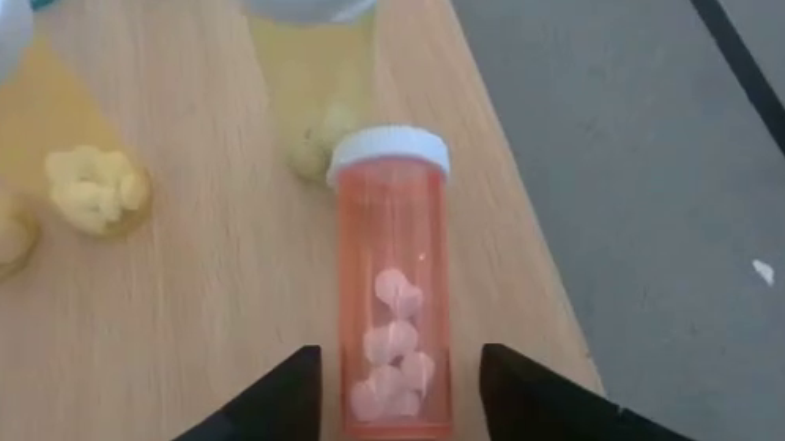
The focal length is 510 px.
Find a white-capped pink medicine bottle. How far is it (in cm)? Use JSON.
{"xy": [388, 172], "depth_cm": 10.8}
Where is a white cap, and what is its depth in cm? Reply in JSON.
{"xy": [399, 140], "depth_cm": 10.4}
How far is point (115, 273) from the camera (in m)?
0.128
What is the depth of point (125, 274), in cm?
12.7
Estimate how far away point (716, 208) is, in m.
1.207
